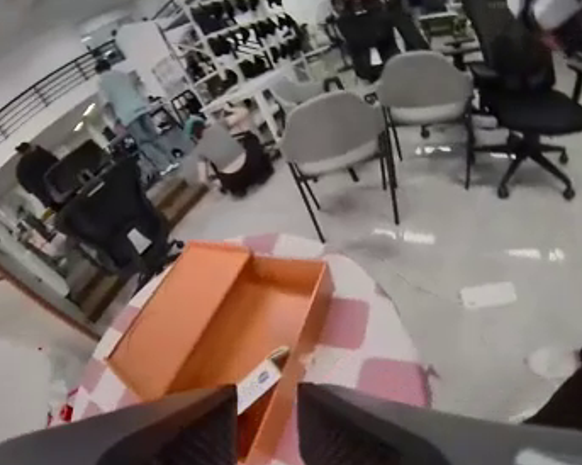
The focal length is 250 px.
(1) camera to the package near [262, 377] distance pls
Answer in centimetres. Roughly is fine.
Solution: About 21 centimetres
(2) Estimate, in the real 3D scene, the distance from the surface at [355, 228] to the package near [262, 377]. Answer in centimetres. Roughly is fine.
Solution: About 130 centimetres
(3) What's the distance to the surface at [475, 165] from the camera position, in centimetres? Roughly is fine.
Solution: About 144 centimetres
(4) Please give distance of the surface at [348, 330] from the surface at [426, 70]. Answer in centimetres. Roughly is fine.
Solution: About 118 centimetres
